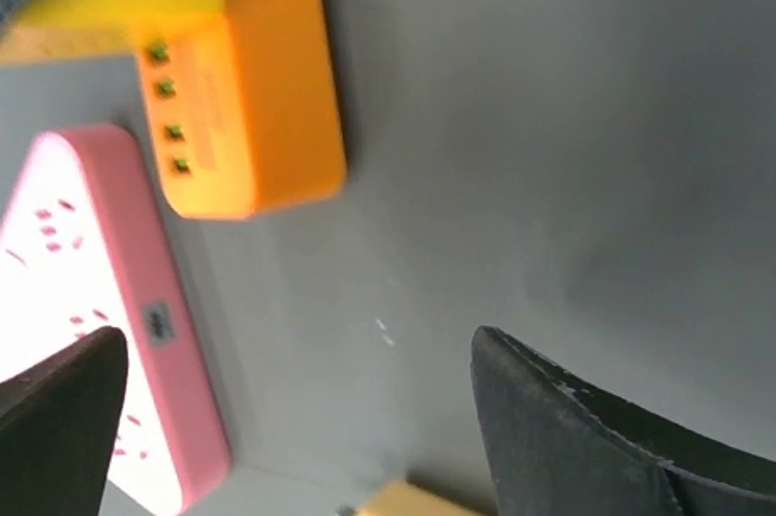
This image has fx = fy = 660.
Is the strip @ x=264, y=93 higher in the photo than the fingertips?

Yes.

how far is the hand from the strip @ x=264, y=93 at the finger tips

Roughly 2.4 inches.

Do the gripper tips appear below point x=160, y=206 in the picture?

Yes.

